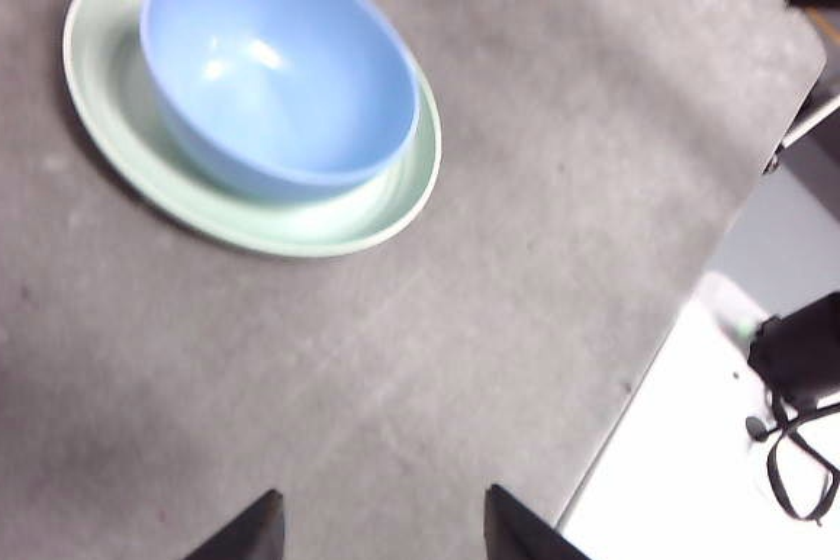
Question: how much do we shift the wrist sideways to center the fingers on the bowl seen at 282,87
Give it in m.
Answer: 0.061 m left

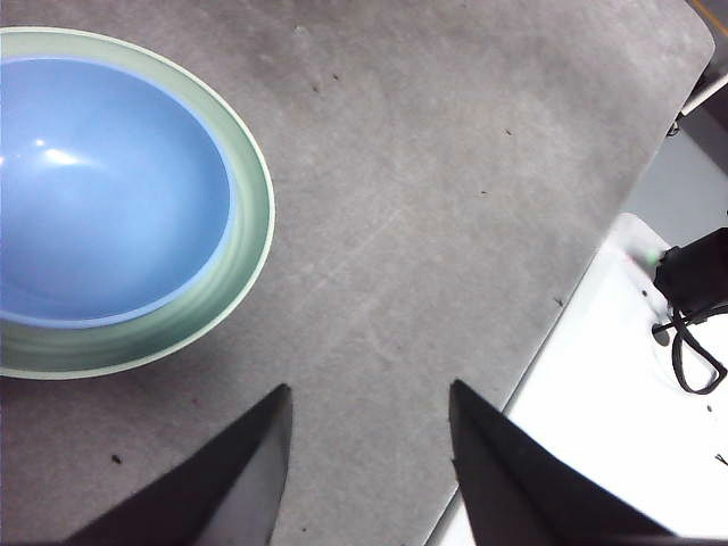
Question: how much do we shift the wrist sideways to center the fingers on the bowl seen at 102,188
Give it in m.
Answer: 0.148 m left

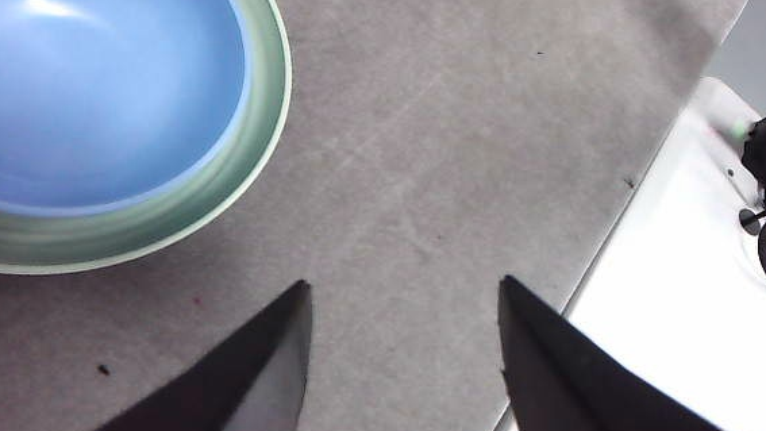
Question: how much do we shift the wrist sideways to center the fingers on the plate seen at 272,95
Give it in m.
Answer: 0.065 m left

